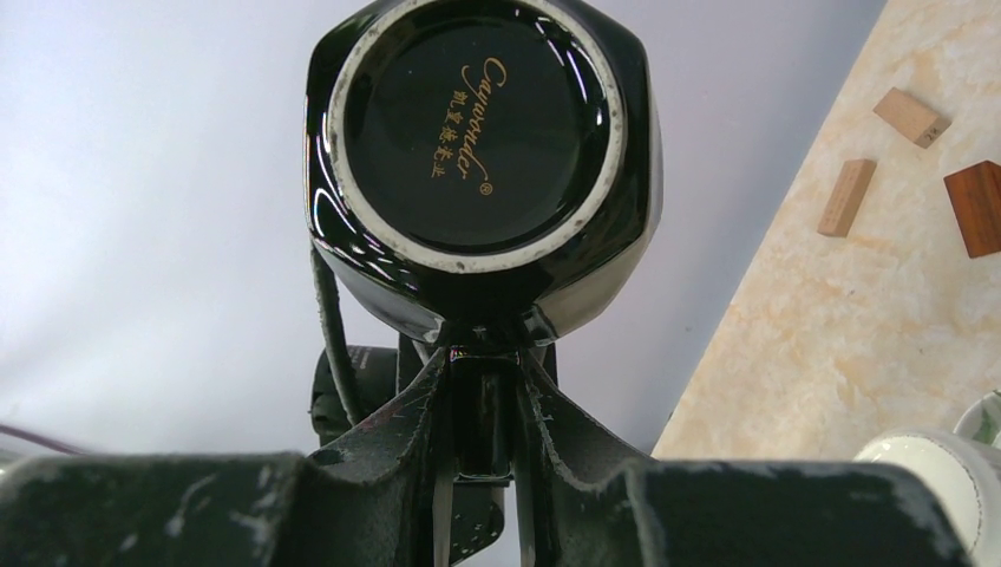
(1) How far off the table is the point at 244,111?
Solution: 61.8 cm
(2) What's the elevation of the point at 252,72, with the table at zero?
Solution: 62.0 cm
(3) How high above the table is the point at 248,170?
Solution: 59.8 cm
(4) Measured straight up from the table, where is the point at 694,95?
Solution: 13.0 cm
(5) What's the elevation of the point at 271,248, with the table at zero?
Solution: 54.8 cm
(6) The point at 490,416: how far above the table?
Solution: 34.7 cm
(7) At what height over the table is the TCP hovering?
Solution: 34.5 cm
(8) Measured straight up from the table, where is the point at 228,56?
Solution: 64.8 cm
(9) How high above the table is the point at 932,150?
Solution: 0.0 cm
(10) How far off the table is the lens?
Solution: 37.3 cm
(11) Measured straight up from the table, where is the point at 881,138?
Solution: 0.0 cm
